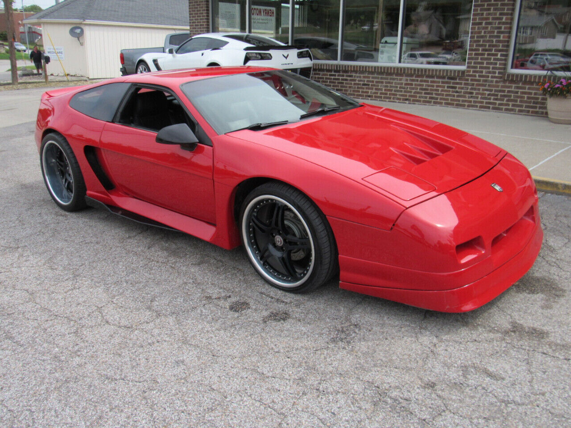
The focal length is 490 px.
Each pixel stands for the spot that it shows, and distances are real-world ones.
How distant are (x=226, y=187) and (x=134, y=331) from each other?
42.0 inches

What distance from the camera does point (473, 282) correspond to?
8.53 feet

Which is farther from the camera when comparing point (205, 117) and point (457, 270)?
point (205, 117)

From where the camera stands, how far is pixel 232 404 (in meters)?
2.26

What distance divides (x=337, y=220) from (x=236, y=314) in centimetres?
85

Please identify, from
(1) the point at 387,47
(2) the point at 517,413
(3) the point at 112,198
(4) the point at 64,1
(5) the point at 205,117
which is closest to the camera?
(2) the point at 517,413

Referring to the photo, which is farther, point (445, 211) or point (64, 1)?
point (64, 1)

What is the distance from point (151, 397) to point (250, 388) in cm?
47

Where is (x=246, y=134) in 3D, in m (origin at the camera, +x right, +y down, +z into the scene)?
(-0.27, -0.54, 3.32)

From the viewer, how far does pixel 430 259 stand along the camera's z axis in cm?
254

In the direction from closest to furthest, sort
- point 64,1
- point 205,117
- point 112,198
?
point 205,117 → point 112,198 → point 64,1

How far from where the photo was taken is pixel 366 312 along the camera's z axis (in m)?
2.95

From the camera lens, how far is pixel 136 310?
121 inches

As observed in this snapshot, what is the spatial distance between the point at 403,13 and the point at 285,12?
3.68 metres

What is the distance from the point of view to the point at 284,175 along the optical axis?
2.96 m

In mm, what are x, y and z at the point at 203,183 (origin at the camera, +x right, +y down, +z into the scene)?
(-569, -216, 3432)

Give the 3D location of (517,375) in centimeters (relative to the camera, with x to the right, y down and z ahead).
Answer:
(111, 77, 236)

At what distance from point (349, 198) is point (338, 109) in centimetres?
152

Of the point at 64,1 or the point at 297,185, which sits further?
the point at 64,1

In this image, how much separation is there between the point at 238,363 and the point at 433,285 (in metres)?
1.09

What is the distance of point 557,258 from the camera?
11.6 ft

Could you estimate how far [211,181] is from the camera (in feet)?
11.0

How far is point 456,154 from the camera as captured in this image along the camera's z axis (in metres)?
3.29
